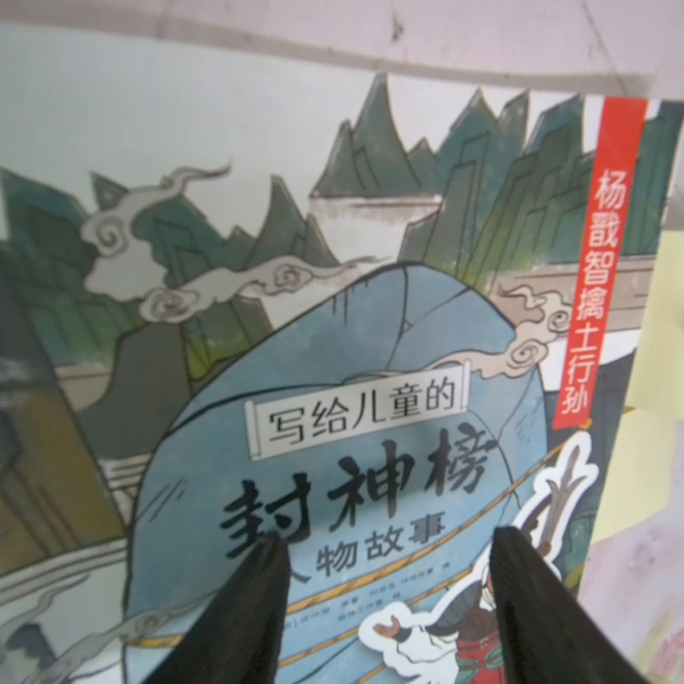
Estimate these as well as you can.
How much approach distance remains between the fingertips and the picture book at pixel 324,355, in centimeters?
Answer: 0.8
hand lined up w/ the picture book at pixel 324,355 to within 2 centimeters? Write 1 for yes and 0 for no.
Answer: 0
